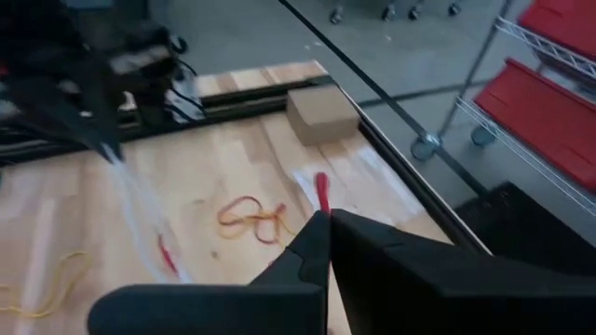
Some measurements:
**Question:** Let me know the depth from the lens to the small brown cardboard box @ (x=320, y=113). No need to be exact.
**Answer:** 2 ft.

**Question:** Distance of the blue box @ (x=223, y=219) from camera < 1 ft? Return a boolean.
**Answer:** No blue box visible.

